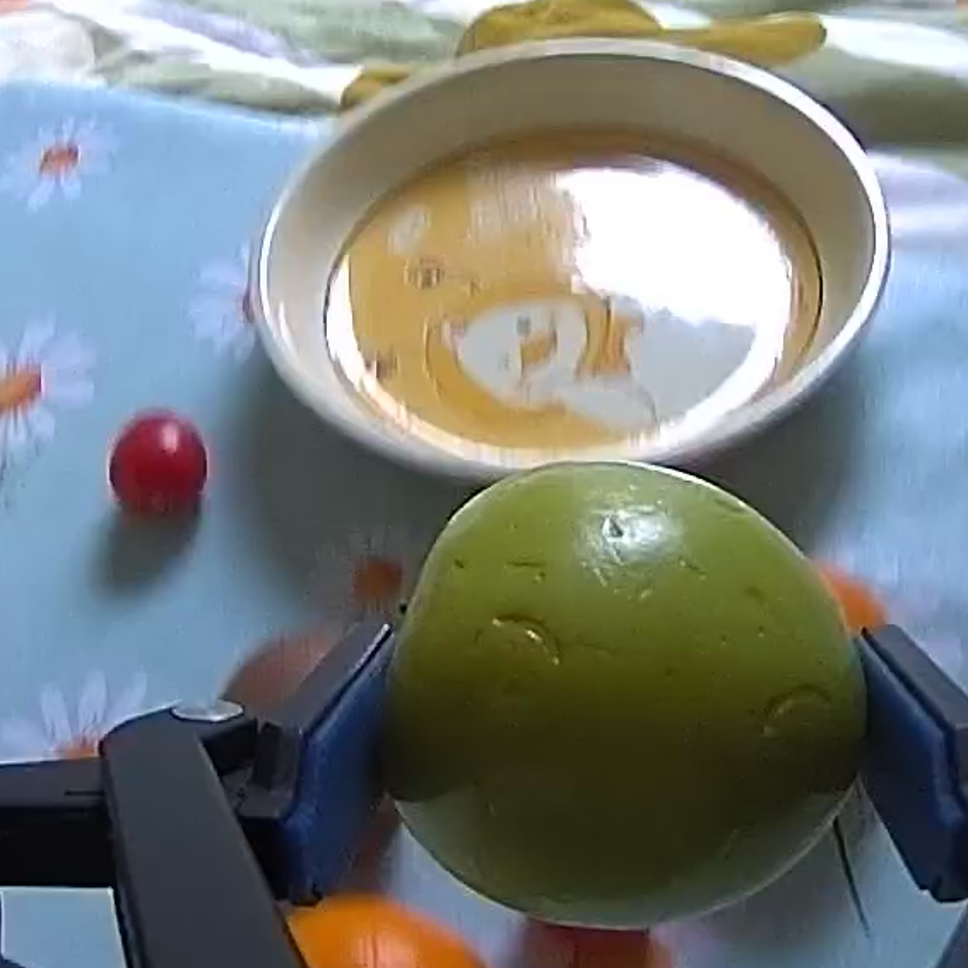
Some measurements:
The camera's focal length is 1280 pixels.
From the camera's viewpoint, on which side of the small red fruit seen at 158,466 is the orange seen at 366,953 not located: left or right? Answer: left
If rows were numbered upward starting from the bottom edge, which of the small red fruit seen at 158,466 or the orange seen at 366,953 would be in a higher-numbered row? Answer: the small red fruit
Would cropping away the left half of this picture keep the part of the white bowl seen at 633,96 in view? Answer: yes
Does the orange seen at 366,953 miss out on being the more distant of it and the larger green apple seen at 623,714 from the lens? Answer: no
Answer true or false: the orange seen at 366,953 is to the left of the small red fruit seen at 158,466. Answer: false
